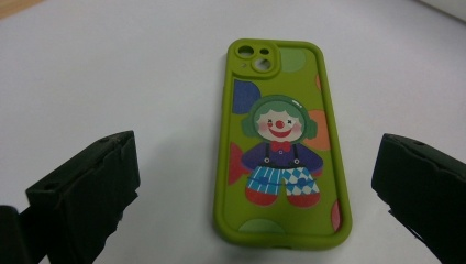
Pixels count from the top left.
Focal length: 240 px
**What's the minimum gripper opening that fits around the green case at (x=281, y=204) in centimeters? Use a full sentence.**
The green case at (x=281, y=204) is roughly 7 centimeters across.

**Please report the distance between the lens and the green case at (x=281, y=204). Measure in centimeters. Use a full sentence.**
Seen from the camera, the green case at (x=281, y=204) lies at a depth of 13 centimeters.

